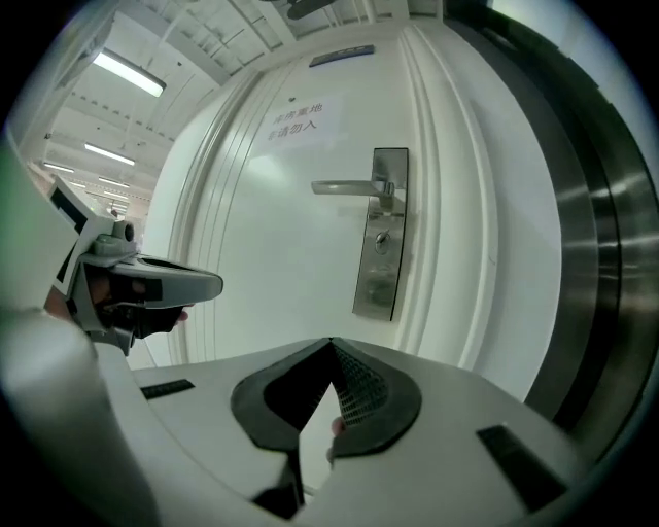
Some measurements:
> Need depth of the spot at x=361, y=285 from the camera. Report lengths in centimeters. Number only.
25.9
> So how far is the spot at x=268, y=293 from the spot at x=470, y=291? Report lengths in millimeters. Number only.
371
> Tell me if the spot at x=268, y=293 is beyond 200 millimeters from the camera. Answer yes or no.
Yes
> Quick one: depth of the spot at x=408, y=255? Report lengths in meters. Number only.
0.234
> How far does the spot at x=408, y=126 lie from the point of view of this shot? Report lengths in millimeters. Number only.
249
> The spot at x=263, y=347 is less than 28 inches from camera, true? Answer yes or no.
Yes
